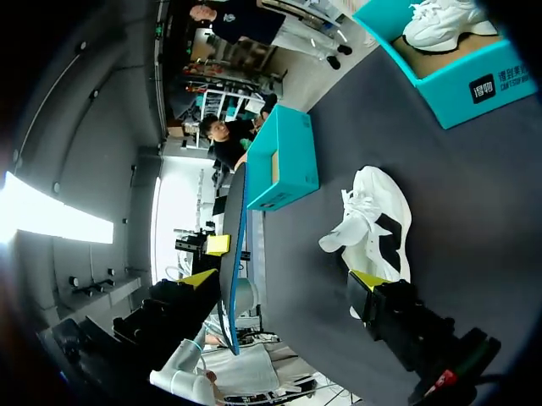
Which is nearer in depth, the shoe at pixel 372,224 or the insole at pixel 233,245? the insole
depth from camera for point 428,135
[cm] 22.9 cm
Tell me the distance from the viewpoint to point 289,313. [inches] 25.8 in
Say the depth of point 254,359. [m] 0.769 m
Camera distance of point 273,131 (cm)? 69.5 cm
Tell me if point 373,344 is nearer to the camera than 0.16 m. no
